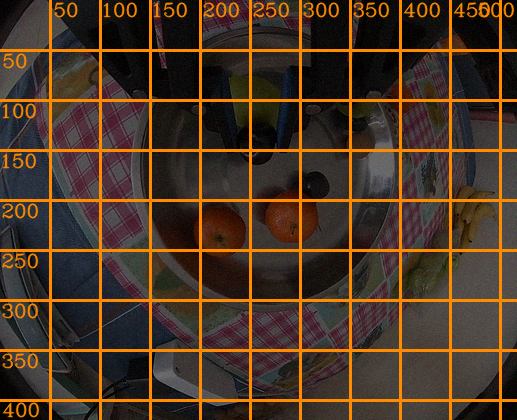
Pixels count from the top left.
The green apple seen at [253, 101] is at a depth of 4.6 inches.
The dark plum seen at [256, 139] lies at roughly 4.6 inches from the camera.
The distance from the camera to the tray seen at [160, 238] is 4.4 inches.
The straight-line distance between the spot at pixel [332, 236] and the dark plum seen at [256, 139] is 5.2 inches.
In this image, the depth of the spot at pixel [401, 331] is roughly 11.0 inches.
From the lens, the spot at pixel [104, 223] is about 4.9 inches away.
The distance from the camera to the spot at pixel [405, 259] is 10.2 inches.
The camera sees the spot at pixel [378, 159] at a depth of 7.2 inches.
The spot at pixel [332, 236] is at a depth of 7.6 inches.
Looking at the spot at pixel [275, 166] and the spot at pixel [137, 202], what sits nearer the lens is the spot at pixel [137, 202].
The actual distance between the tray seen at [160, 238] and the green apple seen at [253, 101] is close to 4.2 inches.
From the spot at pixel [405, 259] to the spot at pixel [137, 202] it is 14.7 inches.
